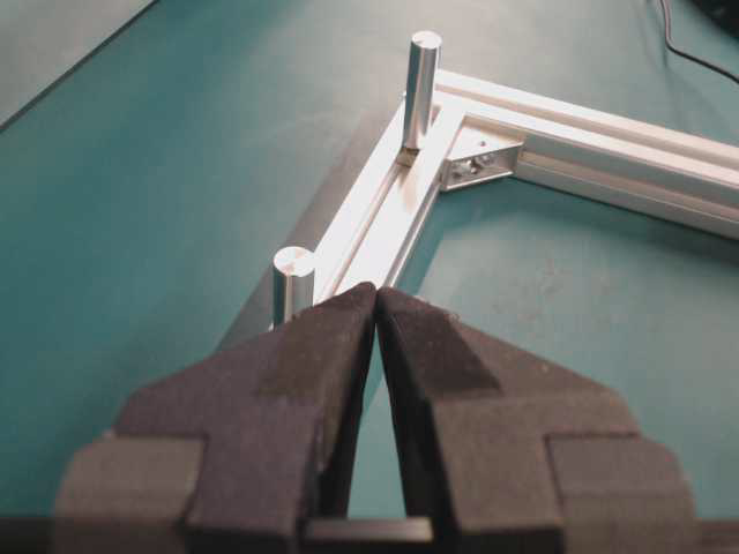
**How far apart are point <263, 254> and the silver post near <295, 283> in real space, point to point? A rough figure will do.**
~0.11 meters

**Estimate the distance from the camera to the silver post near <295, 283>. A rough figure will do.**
~0.21 meters

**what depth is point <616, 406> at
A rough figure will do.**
~0.08 meters

